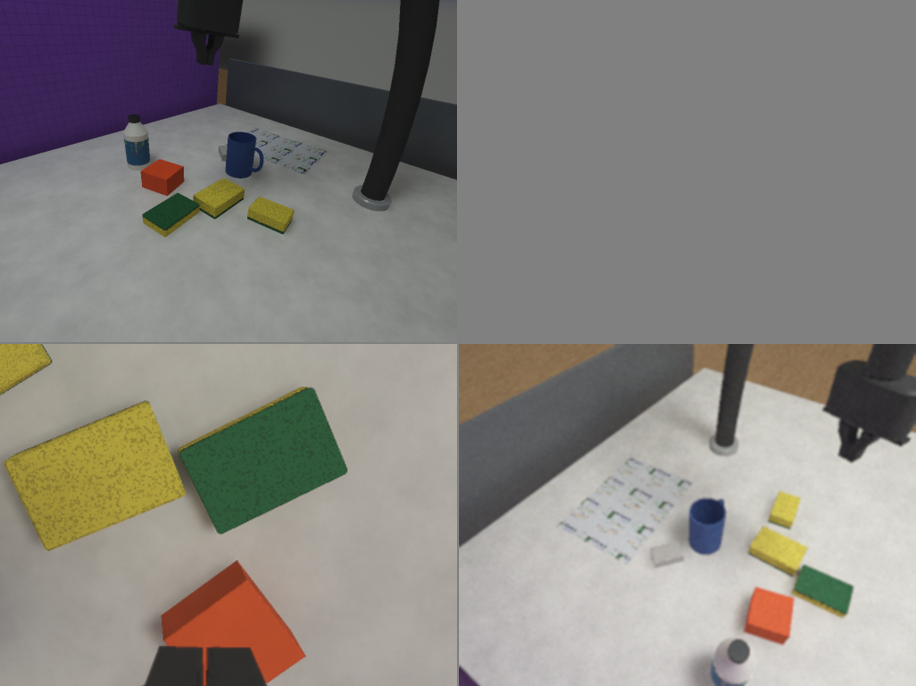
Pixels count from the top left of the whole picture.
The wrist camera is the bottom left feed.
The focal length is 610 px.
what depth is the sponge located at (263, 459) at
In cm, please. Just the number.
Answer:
43.4
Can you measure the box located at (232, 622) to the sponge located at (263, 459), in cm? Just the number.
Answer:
11.8
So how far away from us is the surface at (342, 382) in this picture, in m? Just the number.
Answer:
0.454
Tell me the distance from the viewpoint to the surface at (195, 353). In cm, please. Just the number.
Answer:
43.4
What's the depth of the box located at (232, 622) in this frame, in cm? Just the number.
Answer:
43.4
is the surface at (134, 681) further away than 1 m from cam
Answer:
No
